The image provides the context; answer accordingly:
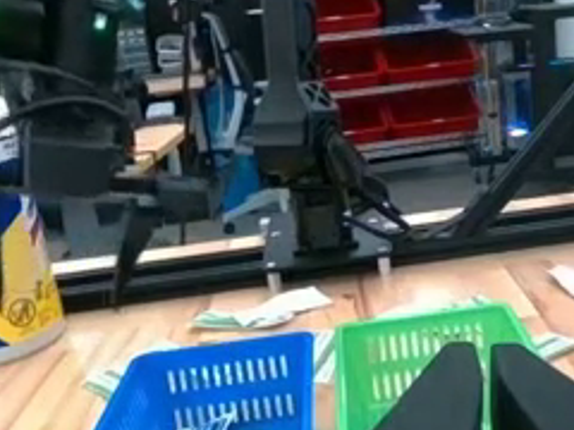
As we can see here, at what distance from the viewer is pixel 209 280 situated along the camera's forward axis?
77.0 cm

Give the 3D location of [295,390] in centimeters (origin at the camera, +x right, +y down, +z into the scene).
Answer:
(0.7, 11.2, 49.3)

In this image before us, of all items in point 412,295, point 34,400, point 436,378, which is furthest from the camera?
point 412,295

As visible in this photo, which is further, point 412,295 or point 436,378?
point 412,295

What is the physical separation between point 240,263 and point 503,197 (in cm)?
27.2

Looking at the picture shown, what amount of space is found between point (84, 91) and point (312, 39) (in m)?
0.267

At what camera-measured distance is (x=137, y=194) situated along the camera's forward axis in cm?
55.0

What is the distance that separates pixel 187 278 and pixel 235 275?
4.6 centimetres

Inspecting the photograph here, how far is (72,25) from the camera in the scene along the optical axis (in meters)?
0.518

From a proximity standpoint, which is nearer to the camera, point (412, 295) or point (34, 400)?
point (34, 400)

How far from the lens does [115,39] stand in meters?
0.541

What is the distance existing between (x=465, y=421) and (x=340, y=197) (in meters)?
0.674

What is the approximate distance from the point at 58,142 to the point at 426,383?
0.438 metres

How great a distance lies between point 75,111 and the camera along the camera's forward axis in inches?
20.09

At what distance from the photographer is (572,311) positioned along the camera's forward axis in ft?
1.923

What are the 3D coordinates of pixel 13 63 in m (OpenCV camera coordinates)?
(-0.159, -0.090, 0.498)

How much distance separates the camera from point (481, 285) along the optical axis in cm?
66.7

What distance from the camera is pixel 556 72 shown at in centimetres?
351.9

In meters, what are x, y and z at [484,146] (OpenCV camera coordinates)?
(0.928, -0.320, 3.552)

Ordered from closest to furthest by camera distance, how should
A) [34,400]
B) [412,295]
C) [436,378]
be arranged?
[436,378] < [34,400] < [412,295]

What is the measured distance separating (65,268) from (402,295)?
0.363 metres

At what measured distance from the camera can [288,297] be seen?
707 millimetres
